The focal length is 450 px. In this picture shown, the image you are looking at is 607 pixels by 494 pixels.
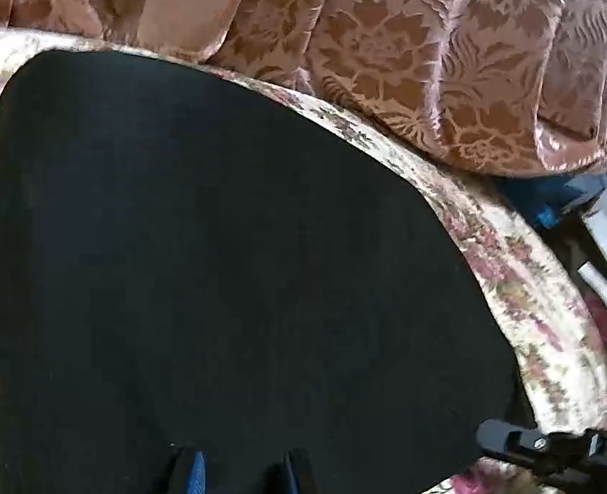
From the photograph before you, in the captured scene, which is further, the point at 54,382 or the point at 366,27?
the point at 366,27

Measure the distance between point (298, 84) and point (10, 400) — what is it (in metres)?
0.678

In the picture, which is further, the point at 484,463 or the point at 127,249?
the point at 484,463

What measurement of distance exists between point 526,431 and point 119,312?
0.220m

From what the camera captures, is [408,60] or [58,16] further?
[408,60]

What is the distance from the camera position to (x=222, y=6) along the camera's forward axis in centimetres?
47.8

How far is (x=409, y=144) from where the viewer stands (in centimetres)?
78.8

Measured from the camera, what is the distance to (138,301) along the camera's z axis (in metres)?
0.126

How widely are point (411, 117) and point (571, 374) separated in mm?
455

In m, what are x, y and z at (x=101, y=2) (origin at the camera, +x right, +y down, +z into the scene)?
(-0.222, -0.307, 0.439)

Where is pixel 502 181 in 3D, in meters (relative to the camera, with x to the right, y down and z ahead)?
(0.411, -0.150, 0.859)

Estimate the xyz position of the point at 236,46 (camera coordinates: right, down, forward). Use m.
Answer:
(-0.083, -0.285, 0.580)

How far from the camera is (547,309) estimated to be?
607mm

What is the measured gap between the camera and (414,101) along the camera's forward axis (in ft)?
2.226

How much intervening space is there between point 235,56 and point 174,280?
0.540 m

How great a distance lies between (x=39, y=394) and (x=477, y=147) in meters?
0.754

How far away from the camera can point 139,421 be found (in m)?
0.104

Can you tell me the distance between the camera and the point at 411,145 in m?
0.792

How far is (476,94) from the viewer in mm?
653

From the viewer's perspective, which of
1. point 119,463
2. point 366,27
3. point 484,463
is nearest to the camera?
point 119,463

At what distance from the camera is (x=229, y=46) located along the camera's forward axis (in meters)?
0.574

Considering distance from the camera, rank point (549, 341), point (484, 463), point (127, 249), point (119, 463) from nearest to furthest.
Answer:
point (119, 463) → point (127, 249) → point (484, 463) → point (549, 341)
